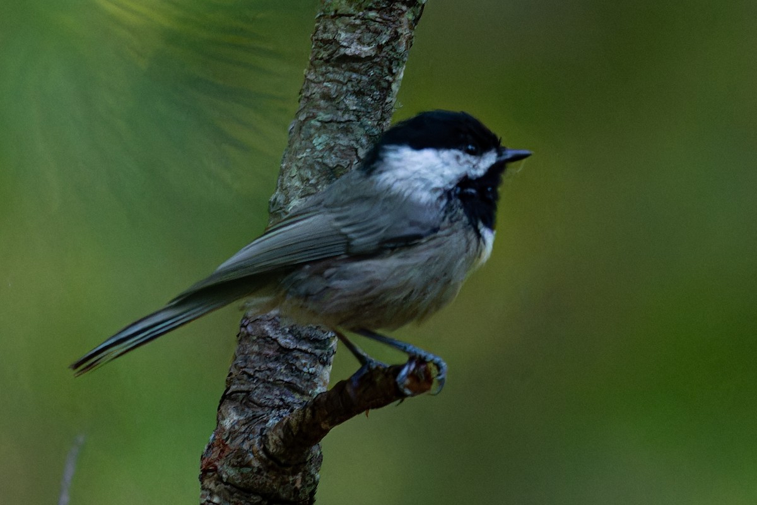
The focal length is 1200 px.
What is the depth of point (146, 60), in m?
0.250
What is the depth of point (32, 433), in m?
0.291
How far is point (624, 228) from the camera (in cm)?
35.7
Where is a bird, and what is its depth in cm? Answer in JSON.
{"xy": [362, 242], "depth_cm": 30.5}
